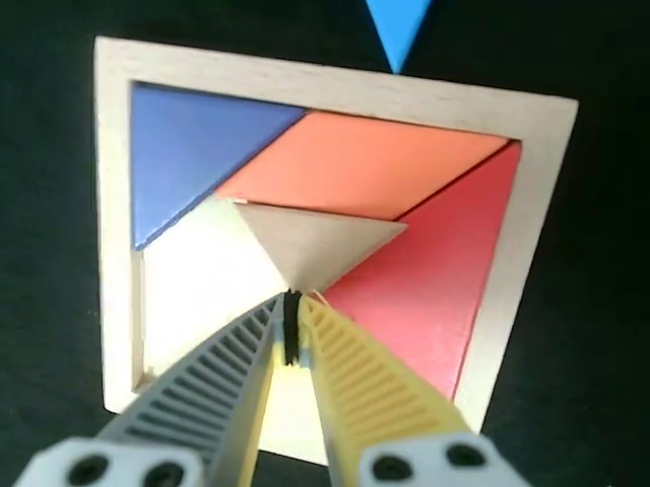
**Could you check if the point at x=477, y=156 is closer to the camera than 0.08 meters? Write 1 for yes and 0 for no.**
0

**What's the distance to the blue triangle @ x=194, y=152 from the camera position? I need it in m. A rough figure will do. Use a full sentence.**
From where the picture was taken, the blue triangle @ x=194, y=152 is about 0.13 meters away.

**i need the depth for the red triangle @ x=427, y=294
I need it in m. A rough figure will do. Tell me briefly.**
The depth of the red triangle @ x=427, y=294 is 0.13 meters.

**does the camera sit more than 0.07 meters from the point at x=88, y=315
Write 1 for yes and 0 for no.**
1

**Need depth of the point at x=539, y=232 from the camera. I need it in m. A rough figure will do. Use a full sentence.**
Measured from the camera, the point at x=539, y=232 is 0.12 meters away.

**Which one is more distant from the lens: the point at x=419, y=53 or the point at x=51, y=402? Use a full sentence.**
Checking the point at x=419, y=53 against the point at x=51, y=402, the farther from the camera turns out to be the point at x=51, y=402.

